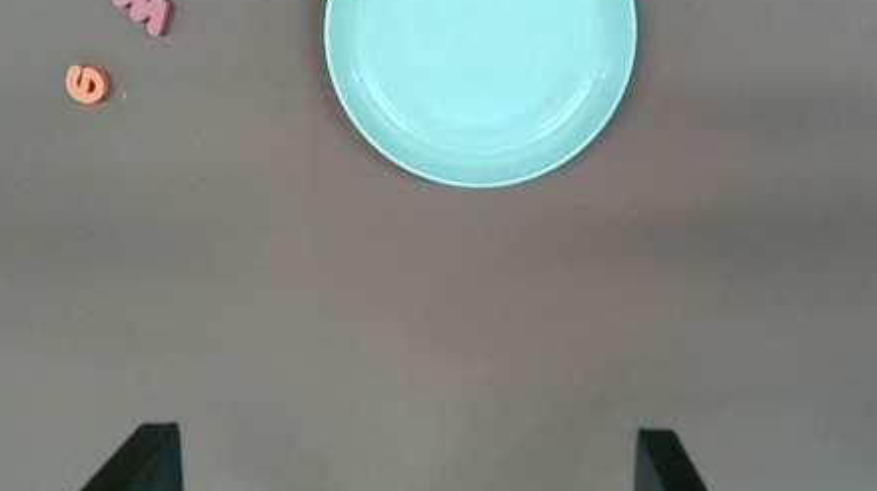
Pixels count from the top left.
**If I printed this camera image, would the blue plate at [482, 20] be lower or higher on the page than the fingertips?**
higher

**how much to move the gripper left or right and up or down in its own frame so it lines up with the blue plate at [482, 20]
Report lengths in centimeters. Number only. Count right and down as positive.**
(2.5, -11.3)

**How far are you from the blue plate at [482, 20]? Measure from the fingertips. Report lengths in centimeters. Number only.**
37.9

